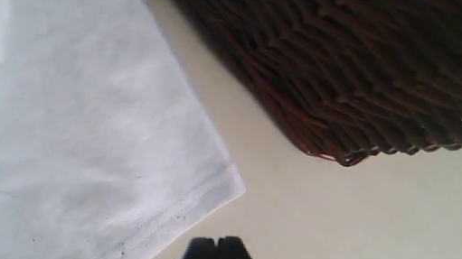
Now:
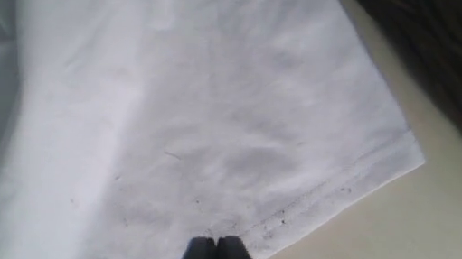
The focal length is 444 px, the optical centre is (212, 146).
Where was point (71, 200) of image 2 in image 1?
out of view
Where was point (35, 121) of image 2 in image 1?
out of view
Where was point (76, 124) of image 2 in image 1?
out of view
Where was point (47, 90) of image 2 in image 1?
out of view
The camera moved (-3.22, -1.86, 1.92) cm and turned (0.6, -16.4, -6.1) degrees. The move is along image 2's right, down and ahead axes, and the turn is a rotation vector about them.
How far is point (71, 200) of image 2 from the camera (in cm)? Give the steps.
Same point in image 1: out of view, so can't triangulate
Depth by eye ~ 26.9 cm
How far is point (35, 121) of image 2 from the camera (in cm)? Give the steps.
Same point in image 1: out of view, so can't triangulate
Depth by eye ~ 27.3 cm
